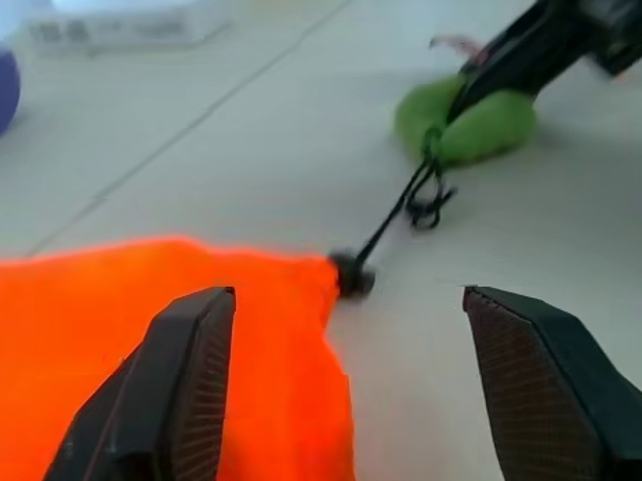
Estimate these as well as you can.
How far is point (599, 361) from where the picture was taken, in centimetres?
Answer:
approximately 7 cm
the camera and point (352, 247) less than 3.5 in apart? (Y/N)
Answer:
N
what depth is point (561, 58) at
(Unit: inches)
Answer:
approximately 10 in
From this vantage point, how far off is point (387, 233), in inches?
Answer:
approximately 9 in
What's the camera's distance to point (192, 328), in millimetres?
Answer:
approximately 76 mm
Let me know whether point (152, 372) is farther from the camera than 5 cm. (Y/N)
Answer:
Y
